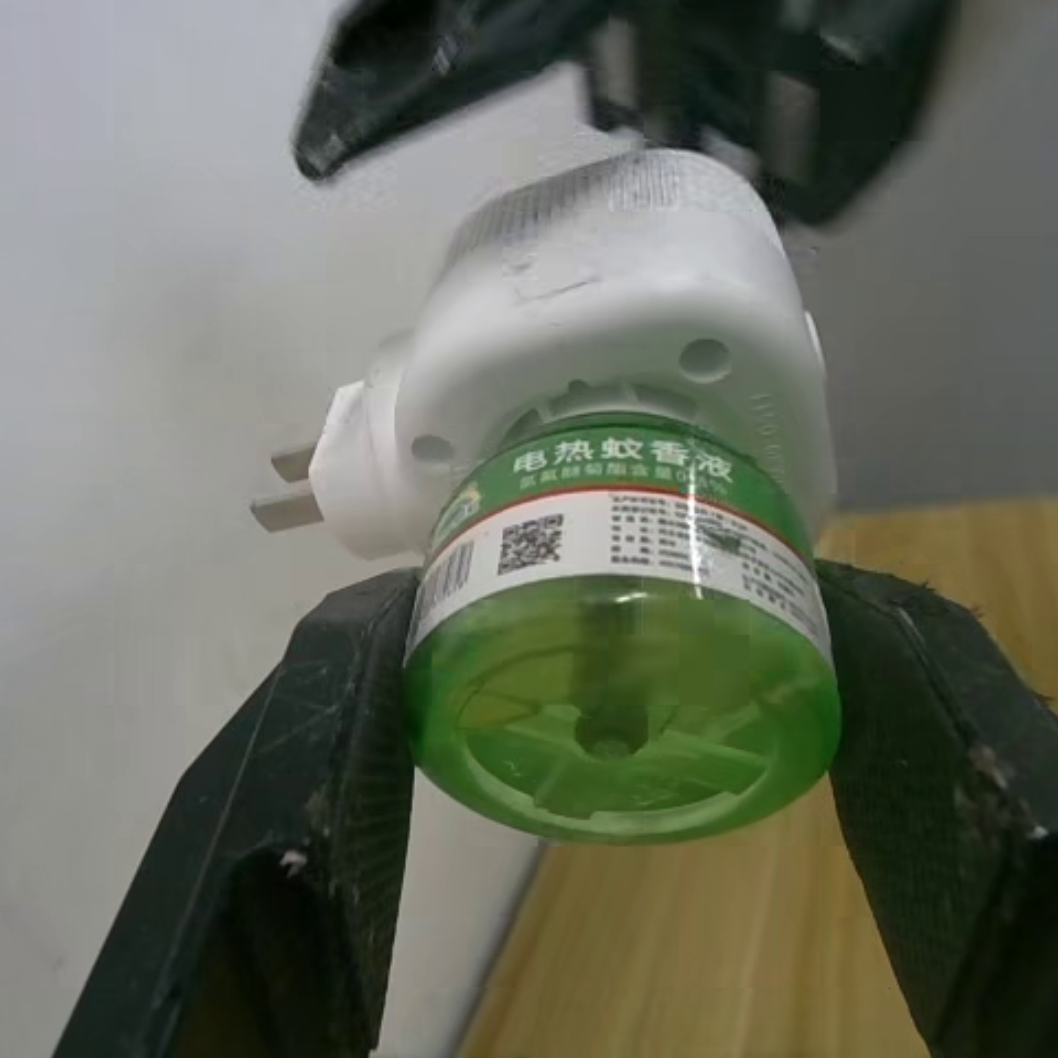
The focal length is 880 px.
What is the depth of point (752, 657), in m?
0.07
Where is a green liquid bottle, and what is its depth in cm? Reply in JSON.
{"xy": [618, 660], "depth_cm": 7.3}
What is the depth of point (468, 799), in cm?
8.6
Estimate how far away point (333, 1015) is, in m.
0.07
